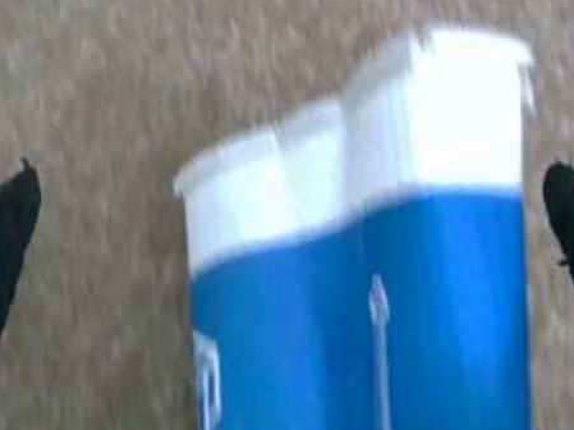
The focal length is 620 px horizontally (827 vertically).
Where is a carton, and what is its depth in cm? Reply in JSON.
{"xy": [372, 344], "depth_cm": 11.5}
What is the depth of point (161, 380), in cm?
15.6
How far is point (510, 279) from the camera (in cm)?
10.8
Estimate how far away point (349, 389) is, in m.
0.118
